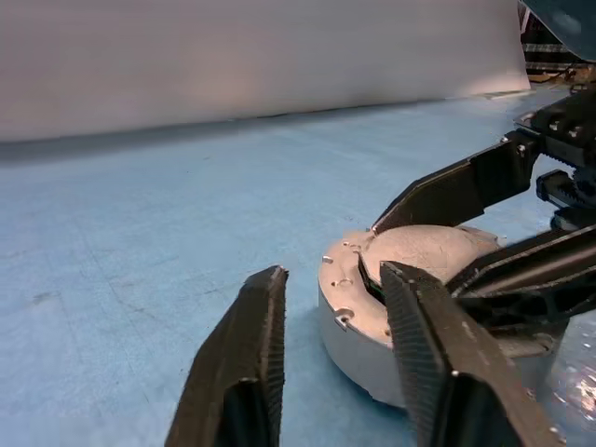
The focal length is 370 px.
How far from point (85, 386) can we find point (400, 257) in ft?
0.439

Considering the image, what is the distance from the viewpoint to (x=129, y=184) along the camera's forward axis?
332mm

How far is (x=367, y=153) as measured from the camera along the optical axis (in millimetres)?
441

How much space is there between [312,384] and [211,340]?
0.087 meters

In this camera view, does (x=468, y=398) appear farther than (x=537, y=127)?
No

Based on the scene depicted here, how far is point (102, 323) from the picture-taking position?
0.568 ft

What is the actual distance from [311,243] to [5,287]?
175mm

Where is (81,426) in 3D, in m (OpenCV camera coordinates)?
(-0.077, 0.070, 0.128)

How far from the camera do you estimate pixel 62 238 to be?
23.8cm

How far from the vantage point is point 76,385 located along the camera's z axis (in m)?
0.143

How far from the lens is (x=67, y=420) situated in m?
0.131

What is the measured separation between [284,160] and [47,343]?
292 mm

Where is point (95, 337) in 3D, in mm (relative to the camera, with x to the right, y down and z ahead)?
(-92, 49, 165)

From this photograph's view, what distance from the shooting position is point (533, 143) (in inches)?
6.02

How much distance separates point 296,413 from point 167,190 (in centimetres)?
24.2

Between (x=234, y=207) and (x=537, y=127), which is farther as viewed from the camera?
(x=234, y=207)

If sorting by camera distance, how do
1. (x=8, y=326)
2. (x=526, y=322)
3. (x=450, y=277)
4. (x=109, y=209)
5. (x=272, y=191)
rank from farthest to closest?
(x=272, y=191), (x=109, y=209), (x=8, y=326), (x=450, y=277), (x=526, y=322)

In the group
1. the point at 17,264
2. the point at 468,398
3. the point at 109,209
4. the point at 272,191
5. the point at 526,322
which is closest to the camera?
the point at 468,398

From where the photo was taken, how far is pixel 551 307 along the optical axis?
0.102 metres

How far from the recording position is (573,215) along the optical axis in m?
0.125

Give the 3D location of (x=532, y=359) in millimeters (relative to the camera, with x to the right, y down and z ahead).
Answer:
(73, 41, 113)

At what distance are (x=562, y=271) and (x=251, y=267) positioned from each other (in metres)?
0.156

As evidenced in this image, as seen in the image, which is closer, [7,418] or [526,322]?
[526,322]
